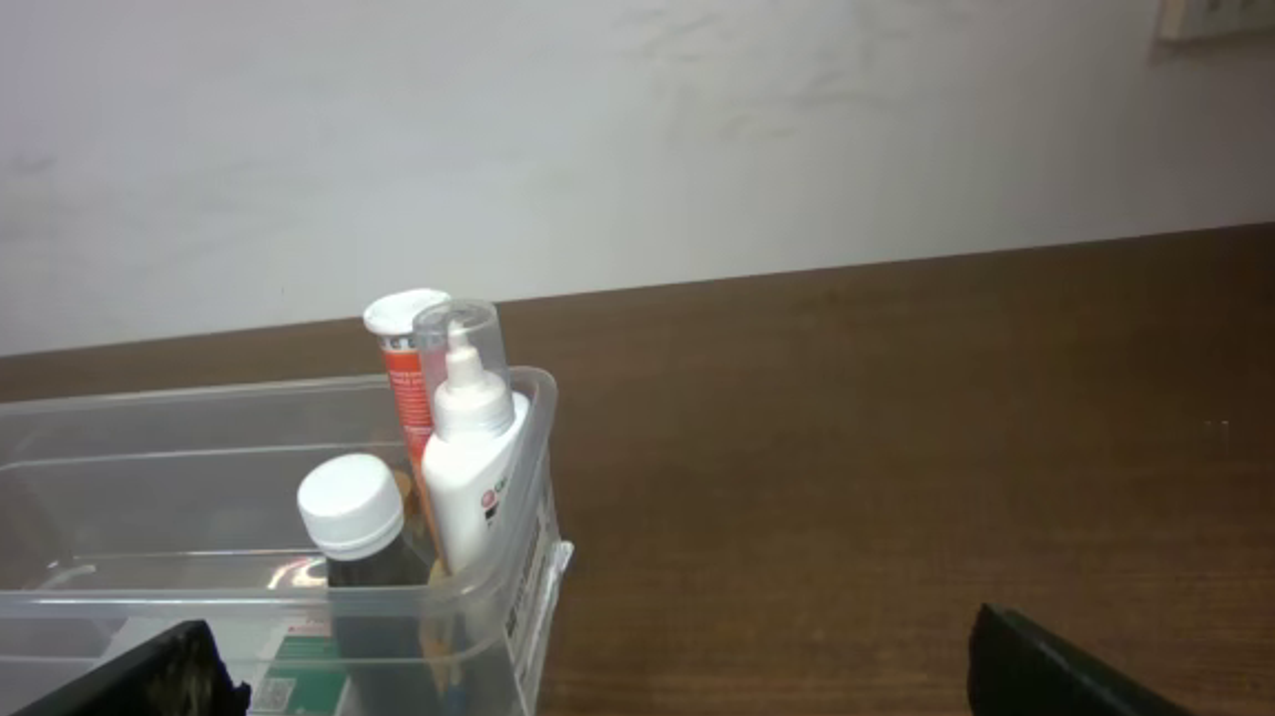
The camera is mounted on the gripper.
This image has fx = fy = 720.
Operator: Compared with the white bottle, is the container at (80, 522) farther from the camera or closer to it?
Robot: Farther
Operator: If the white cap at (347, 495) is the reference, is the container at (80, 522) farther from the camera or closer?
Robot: Farther
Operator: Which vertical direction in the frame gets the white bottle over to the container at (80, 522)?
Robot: Down
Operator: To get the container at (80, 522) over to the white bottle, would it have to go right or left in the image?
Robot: Right
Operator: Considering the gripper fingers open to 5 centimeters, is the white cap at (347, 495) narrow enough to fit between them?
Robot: Yep
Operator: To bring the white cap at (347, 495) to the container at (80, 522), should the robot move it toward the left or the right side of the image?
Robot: Left
